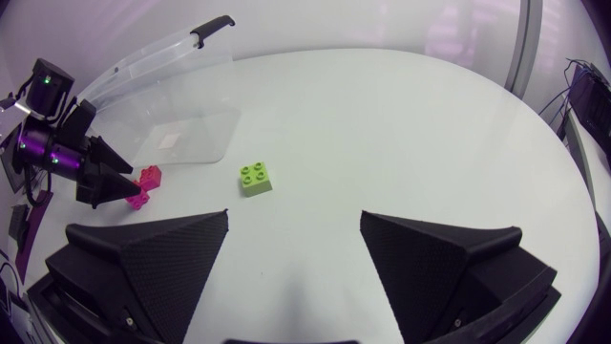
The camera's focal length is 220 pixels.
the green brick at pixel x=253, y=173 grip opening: 1.2 inches.
